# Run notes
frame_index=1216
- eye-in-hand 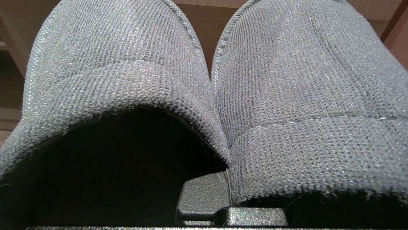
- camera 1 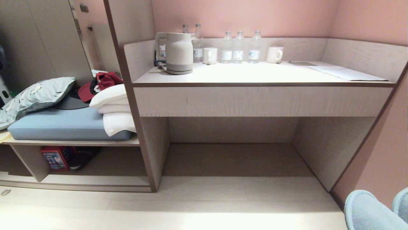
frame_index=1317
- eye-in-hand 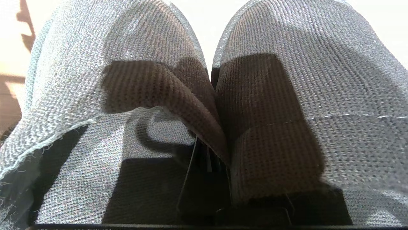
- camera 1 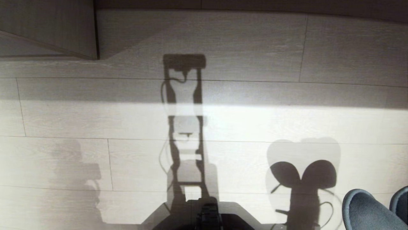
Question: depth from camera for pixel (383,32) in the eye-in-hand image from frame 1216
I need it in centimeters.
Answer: 58.4

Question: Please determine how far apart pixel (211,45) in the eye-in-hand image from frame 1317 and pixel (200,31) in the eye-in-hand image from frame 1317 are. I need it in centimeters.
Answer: 3.4

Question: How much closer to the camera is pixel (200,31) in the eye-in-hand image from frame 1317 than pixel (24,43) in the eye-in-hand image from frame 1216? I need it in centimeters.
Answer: 33.7

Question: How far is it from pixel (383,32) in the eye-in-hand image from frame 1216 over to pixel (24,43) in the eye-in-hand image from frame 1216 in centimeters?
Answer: 115.4

